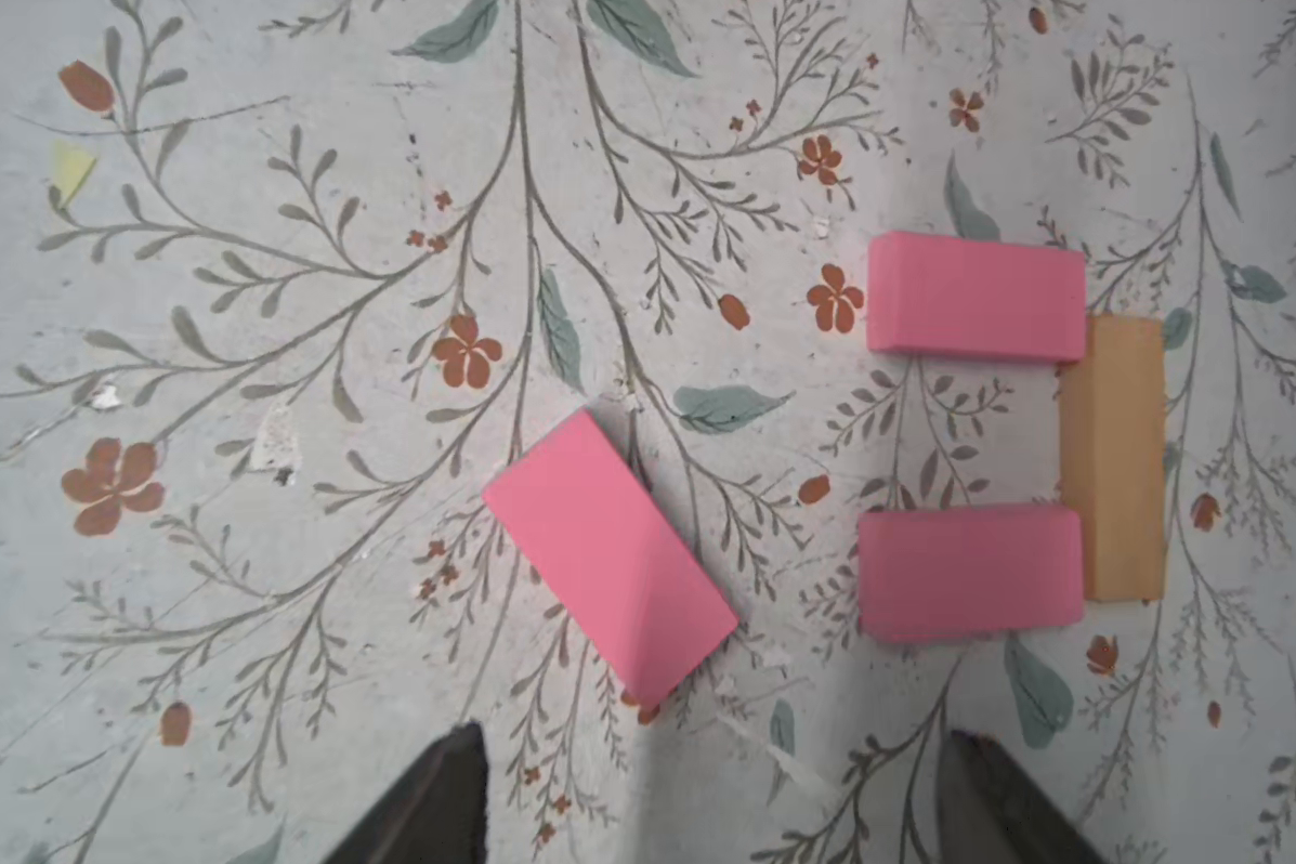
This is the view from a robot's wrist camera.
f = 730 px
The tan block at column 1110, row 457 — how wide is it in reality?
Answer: 0.029 m
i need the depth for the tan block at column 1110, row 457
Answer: 0.206 m
